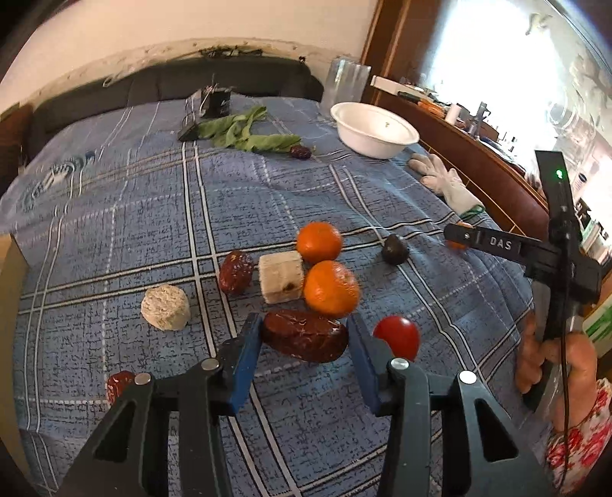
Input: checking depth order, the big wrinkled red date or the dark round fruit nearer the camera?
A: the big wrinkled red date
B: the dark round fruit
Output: A: the big wrinkled red date
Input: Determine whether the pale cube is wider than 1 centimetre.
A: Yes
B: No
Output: A: Yes
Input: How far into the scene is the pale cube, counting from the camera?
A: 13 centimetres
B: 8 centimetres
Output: A: 13 centimetres
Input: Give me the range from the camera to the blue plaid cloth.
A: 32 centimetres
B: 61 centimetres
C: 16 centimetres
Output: C: 16 centimetres
